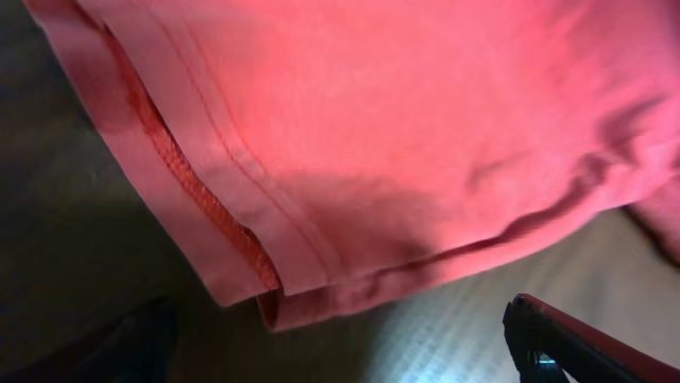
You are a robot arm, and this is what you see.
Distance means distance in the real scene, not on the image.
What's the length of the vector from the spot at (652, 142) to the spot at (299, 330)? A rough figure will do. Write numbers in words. Seven inches.
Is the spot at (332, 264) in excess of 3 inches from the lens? Yep.
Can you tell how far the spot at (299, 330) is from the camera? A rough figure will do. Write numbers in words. Four inches.
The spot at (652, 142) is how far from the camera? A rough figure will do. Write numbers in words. Six inches.
